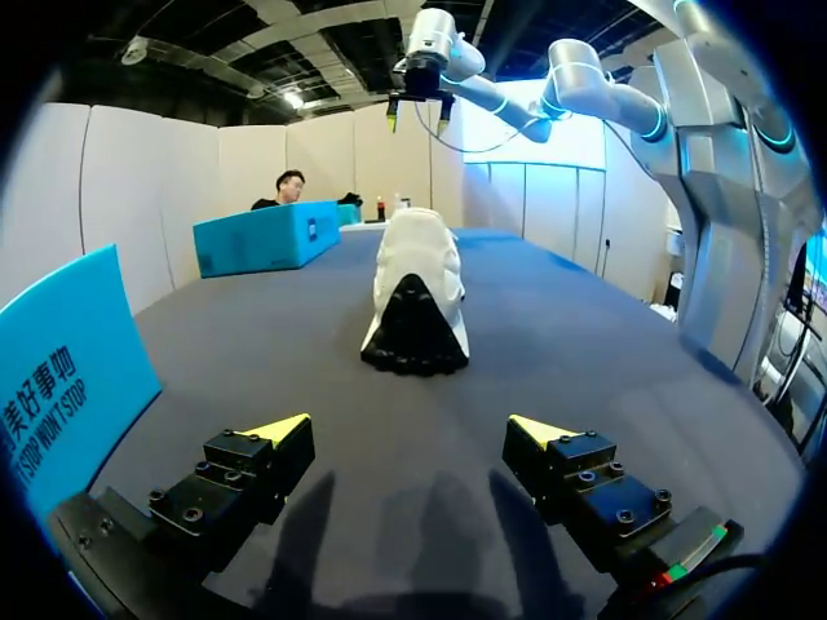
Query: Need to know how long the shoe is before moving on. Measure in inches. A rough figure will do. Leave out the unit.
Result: 5
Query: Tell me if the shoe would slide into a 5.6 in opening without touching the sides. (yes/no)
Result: yes
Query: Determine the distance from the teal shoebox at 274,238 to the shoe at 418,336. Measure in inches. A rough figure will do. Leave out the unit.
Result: 18
